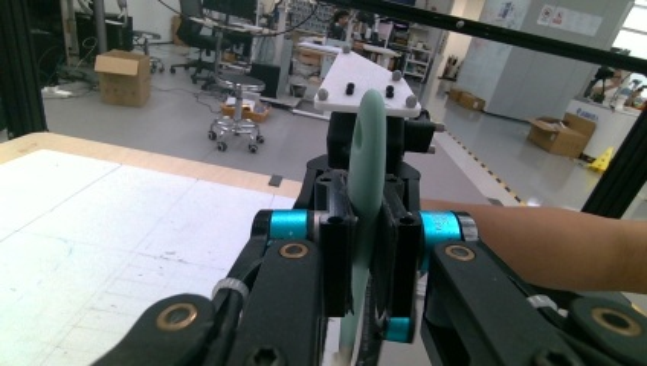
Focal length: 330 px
Where in the image do you see a pale green flat utensil, and how far from the camera (in meters)?

370,153, 0.09 m

